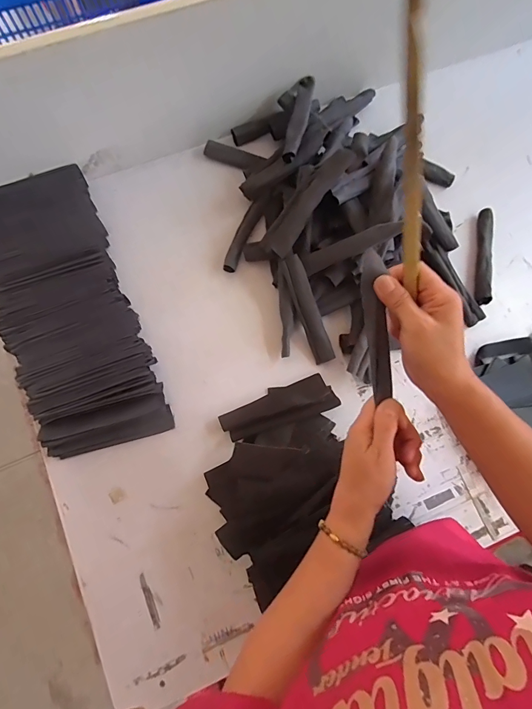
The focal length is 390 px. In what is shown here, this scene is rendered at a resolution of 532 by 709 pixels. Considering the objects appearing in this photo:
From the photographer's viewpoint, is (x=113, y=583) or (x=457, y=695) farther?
(x=113, y=583)

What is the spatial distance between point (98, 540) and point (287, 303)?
0.487 m

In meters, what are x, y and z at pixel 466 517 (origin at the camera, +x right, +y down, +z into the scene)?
(0.329, 0.268, 0.632)

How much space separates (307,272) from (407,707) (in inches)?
21.74

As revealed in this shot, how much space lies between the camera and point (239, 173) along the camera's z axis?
73.8 centimetres

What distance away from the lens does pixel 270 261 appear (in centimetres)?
70.8

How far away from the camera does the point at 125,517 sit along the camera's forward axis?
61.1 centimetres

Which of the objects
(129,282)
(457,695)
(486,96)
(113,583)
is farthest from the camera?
(486,96)

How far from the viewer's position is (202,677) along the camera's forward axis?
564 mm

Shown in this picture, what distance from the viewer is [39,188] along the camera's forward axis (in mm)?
688

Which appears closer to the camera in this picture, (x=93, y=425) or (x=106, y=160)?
(x=93, y=425)

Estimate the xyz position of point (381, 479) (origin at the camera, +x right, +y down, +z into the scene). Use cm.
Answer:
(11.0, 11.9, 36.7)

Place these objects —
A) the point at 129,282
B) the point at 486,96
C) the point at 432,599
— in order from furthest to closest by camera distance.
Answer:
the point at 486,96 → the point at 129,282 → the point at 432,599

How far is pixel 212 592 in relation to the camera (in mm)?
591

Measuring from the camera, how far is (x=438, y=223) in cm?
67.0

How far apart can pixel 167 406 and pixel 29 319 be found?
0.271 m

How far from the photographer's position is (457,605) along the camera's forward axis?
28.8 cm

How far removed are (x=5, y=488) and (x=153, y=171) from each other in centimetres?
127.7

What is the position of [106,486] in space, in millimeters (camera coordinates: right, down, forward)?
(-257, 212, 620)

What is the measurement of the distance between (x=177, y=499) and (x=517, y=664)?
49.0 cm

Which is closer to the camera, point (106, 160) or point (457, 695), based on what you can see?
point (457, 695)

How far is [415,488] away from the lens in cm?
64.1

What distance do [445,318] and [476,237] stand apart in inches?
19.07
